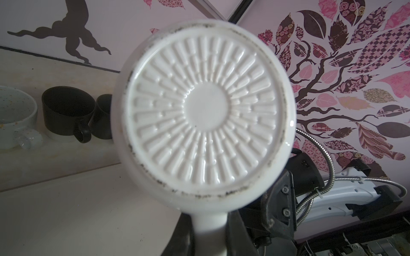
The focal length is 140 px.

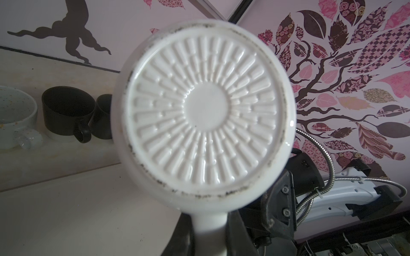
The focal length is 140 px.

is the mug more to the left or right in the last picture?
Left.
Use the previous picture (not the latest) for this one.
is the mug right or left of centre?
Left.
